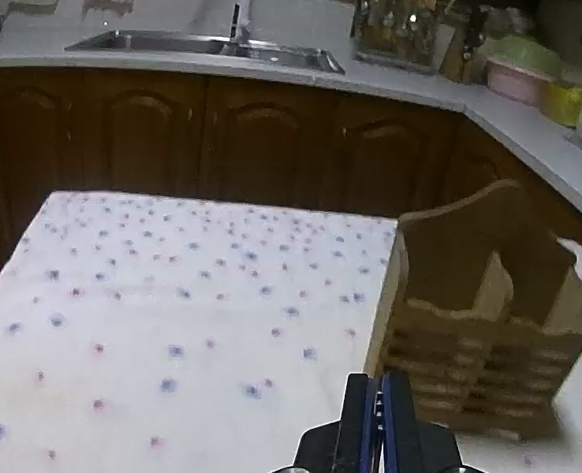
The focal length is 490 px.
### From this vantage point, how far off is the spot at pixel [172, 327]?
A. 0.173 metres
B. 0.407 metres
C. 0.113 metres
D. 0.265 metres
B.

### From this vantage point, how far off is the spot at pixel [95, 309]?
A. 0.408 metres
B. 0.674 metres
A.

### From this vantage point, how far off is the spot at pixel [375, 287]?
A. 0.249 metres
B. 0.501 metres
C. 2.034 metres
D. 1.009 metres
B.

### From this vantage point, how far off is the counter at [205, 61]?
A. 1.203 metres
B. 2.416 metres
A.

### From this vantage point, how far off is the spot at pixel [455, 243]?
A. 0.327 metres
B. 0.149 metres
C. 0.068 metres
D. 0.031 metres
A.

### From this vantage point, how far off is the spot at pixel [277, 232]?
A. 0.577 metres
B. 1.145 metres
A.

